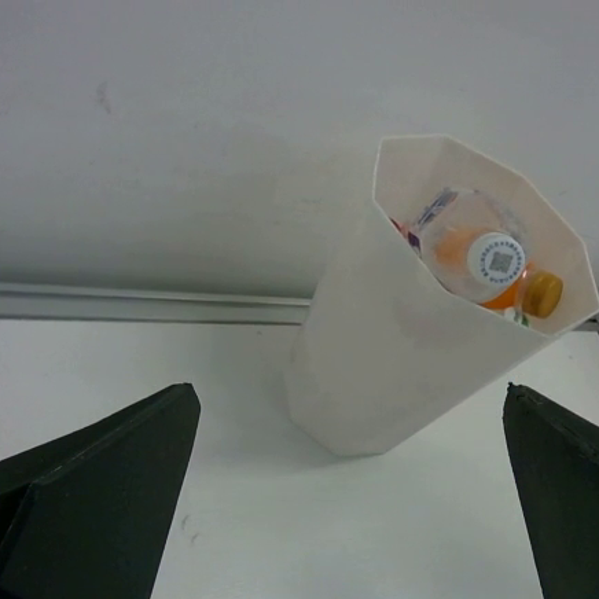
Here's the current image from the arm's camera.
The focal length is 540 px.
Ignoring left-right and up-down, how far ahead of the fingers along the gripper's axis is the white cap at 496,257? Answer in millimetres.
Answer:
151 millimetres.
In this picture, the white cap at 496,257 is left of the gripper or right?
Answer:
Right.
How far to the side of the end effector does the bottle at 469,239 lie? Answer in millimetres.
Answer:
Right by 70 millimetres.
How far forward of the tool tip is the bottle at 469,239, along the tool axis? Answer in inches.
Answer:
6.9 inches.
